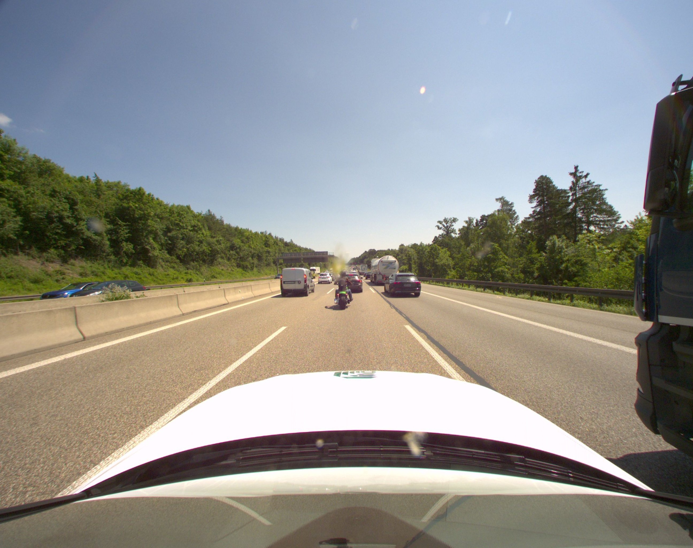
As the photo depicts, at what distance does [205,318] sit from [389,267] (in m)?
21.8

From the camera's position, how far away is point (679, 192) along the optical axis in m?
1.63

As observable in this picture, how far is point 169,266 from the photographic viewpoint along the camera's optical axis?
51.6 m

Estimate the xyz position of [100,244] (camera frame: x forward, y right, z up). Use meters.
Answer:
(36.87, -35.73, 3.95)

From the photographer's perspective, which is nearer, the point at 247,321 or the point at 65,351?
the point at 65,351

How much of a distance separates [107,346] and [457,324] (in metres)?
8.55

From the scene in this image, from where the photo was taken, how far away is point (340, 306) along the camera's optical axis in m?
10.6

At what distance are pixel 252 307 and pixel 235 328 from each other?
489 centimetres

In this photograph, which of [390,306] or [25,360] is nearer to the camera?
[25,360]

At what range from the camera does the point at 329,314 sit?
9.59m

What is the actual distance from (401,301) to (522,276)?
35033mm

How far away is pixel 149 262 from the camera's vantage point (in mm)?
45512

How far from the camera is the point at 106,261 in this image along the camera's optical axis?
124 feet

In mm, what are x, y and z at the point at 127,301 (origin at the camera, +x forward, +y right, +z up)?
(7631, -6576, -832)

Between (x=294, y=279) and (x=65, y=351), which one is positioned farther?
(x=294, y=279)

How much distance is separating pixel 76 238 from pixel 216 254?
113 ft

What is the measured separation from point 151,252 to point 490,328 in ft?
179

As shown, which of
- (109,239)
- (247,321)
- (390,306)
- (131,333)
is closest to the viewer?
(131,333)

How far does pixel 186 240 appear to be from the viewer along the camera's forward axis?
57.1 metres

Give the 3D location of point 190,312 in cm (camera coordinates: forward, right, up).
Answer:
(1020, -632, -155)

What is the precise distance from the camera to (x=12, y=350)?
4.92 m

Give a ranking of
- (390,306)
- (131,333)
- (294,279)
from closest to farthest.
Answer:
(131,333) → (390,306) → (294,279)

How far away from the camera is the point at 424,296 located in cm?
1618
